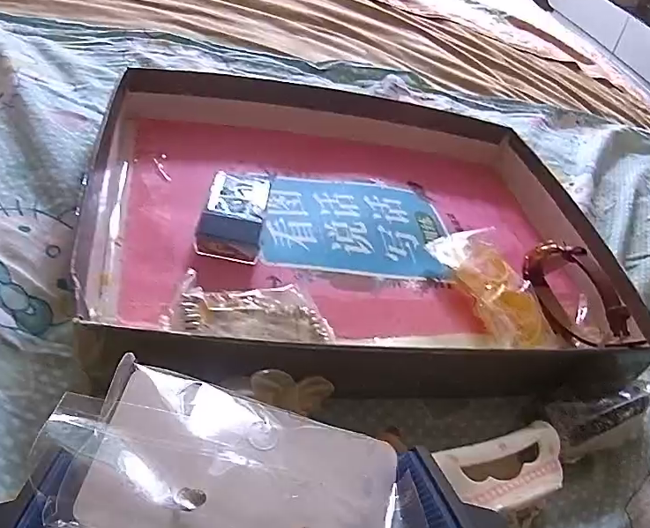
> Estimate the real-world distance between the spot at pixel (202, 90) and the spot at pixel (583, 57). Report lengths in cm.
approx. 89.6 centimetres
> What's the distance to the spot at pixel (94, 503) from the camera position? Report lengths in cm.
approx. 8.5 centimetres
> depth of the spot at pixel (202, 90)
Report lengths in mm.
approx. 348 millimetres
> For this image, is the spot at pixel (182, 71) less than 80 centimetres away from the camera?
yes
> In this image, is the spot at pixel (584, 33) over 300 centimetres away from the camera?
no
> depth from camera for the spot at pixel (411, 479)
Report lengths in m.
approx. 0.104 metres
